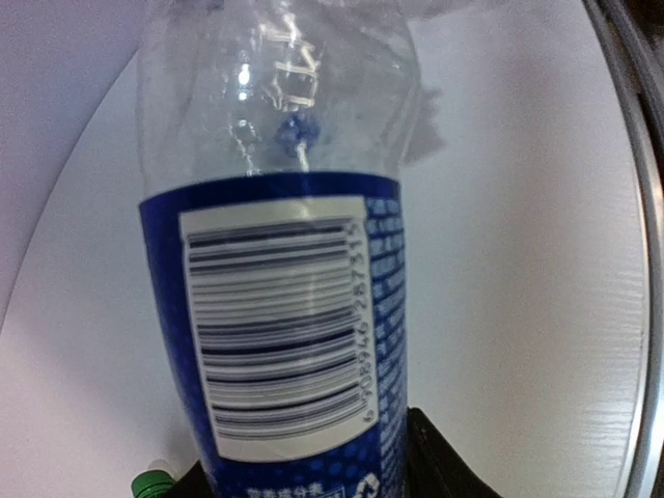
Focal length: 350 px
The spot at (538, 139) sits 18.2 cm from the camera.
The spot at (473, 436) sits 13.9 cm from the camera.
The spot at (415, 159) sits 21.0 cm from the camera.
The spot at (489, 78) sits 21.3 cm from the camera.
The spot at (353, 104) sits 25.3 cm from the camera.
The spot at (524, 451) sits 12.7 cm from the camera.
